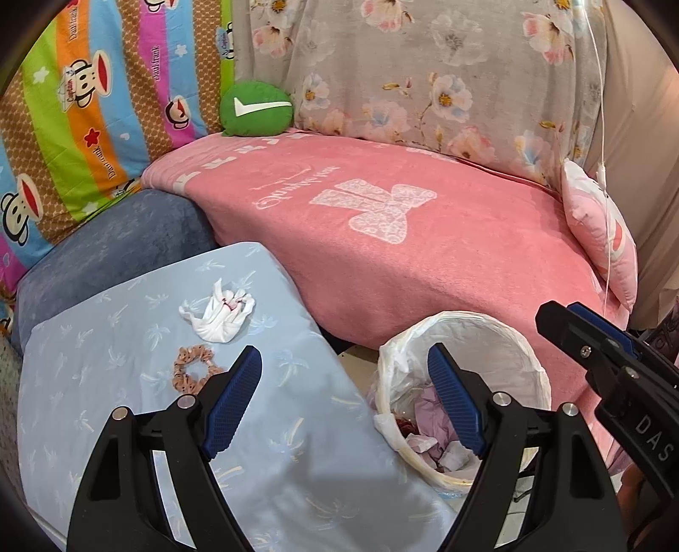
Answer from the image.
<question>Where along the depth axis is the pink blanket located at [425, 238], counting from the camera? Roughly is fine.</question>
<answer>455mm</answer>
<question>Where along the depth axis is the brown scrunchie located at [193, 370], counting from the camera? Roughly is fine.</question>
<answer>282mm</answer>
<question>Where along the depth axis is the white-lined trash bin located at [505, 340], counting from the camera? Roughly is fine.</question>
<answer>335mm</answer>
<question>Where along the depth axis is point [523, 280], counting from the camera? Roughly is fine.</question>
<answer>384mm</answer>
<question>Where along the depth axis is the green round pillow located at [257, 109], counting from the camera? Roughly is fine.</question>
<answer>953mm</answer>
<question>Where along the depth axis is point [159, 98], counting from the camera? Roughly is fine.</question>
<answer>616mm</answer>
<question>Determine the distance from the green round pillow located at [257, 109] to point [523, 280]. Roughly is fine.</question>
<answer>1186mm</answer>
